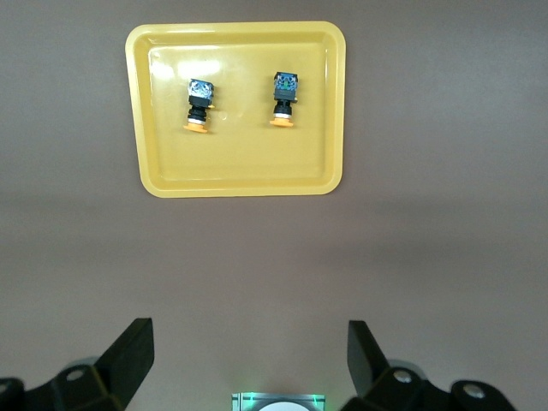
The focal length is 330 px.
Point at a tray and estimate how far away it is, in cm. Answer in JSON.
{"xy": [141, 163], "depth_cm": 54.2}
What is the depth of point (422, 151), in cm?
56.6
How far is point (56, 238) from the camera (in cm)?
60.2
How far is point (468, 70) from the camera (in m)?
0.534
